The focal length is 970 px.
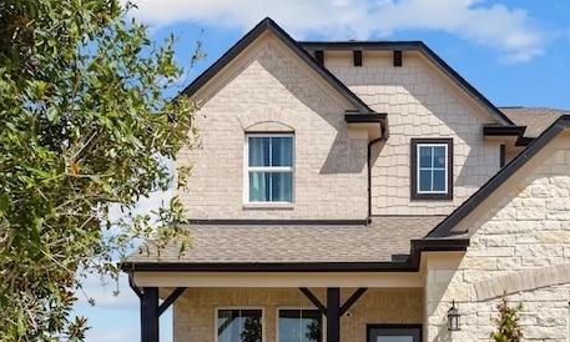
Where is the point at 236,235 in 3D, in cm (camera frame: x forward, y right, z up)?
(1803, -88, -119)

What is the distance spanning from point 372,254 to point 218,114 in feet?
14.8

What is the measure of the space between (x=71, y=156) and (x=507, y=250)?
342 inches

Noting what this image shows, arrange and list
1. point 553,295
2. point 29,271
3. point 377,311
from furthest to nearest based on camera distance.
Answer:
point 377,311 > point 553,295 > point 29,271

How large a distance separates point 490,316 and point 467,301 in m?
0.44

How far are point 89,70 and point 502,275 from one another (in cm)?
855

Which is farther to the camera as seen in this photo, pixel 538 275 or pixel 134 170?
pixel 538 275

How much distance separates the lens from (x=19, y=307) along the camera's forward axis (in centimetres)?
771

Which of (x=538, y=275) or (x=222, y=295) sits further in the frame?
(x=222, y=295)

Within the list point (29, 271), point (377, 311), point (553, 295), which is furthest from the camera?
point (377, 311)

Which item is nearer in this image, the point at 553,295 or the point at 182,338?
the point at 553,295

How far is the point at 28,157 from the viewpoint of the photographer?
741 centimetres

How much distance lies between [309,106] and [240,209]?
7.88ft

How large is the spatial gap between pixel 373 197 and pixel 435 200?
1272 mm

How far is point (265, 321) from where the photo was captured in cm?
1797

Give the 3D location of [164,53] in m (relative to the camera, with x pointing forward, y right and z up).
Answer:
(8.60, -1.04, 1.03)

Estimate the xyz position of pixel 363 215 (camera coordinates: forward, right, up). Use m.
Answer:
(18.61, 1.52, -0.86)

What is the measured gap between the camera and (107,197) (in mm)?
8384

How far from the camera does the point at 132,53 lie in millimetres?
8447

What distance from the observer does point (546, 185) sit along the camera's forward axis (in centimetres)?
1483

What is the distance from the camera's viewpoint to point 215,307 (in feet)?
59.0

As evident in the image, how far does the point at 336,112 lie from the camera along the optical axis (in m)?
18.8

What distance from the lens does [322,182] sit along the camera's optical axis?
61.6ft
